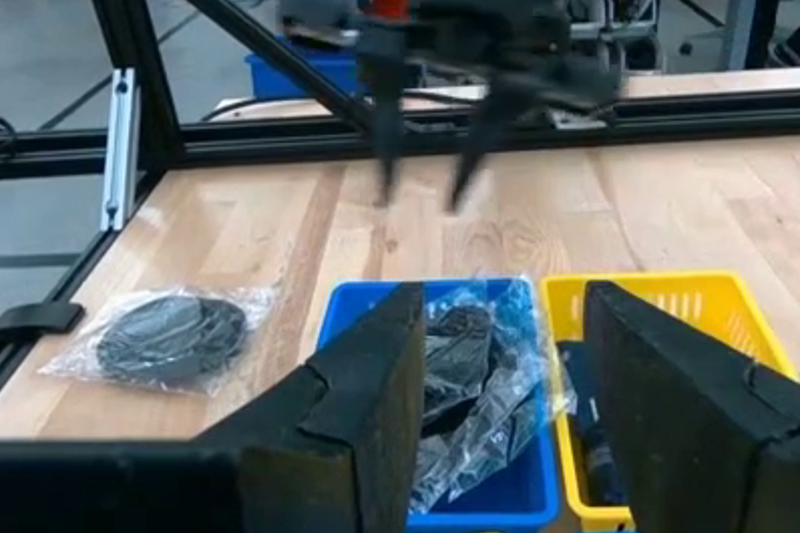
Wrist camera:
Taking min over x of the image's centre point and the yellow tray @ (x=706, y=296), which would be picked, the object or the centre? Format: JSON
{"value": "the centre"}
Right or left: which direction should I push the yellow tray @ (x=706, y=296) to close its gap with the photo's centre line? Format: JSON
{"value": "left"}
